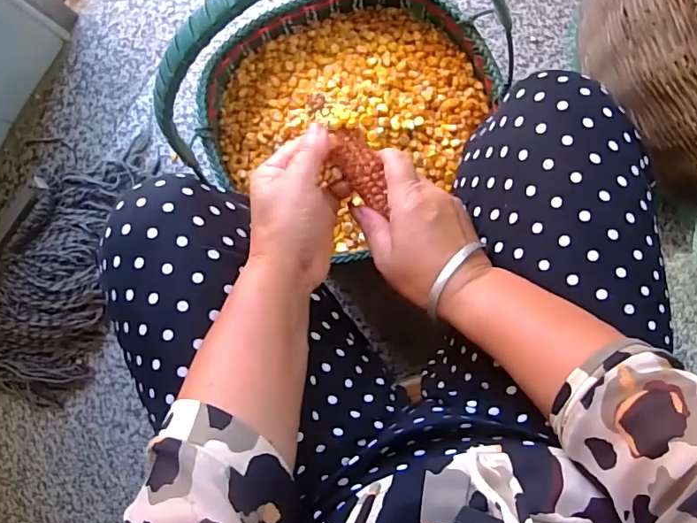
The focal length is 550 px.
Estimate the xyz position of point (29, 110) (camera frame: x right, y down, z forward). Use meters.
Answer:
(-0.522, -0.254, 0.761)

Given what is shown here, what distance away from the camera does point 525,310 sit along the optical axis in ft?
1.093

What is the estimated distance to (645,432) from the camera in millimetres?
253

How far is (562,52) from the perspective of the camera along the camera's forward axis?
28.56 inches

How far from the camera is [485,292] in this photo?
349 millimetres

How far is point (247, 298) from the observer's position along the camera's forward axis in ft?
1.086

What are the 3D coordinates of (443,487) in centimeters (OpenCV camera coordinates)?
(5.4, 13.0, 29.2)

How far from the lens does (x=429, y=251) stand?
0.359 meters

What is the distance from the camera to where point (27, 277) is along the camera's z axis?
699 millimetres

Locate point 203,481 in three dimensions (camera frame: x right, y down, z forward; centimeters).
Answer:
(-7.8, 11.4, 26.3)

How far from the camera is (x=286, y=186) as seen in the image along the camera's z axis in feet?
1.135

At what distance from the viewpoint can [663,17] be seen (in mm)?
371
